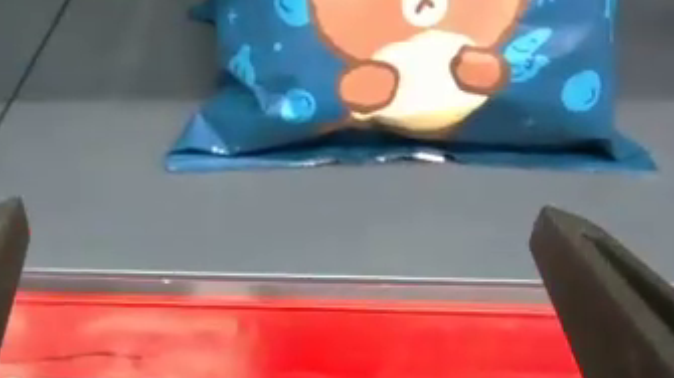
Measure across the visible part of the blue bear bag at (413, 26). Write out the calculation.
Actual span ≈ 16.7 cm
Edges: (216, 26), (614, 26)
Apparent span = 614 − 216 = 398 px
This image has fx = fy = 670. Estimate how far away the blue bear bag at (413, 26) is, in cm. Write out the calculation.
Distance from the camera = focal length × actual span ÷ apparent span = 670 × 16.7 ÷ 398 = 28.1 cm
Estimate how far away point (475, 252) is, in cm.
26.8
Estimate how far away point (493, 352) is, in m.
0.26
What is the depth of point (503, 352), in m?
0.26
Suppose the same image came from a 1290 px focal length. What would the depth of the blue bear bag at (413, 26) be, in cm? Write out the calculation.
Distance from the camera = focal length × actual span ÷ apparent span = 1290 × 16.7 ÷ 398 = 54.1 cm
